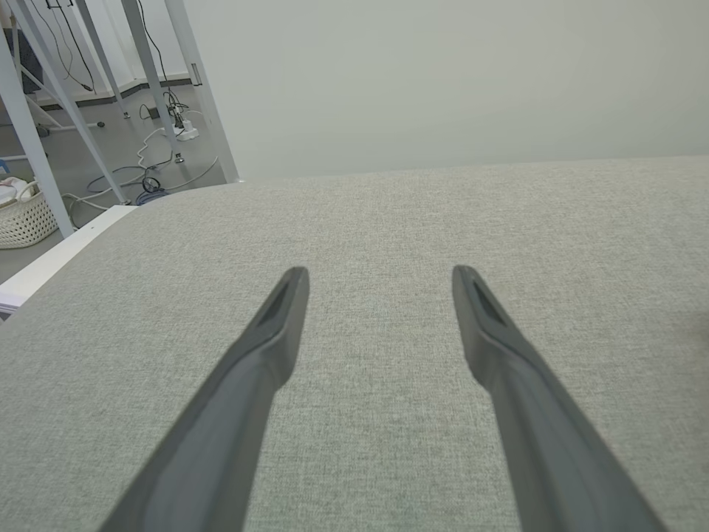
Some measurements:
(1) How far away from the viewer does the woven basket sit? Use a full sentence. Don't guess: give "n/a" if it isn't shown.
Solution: In this image, the depth of the woven basket is roughly 1069 millimetres.
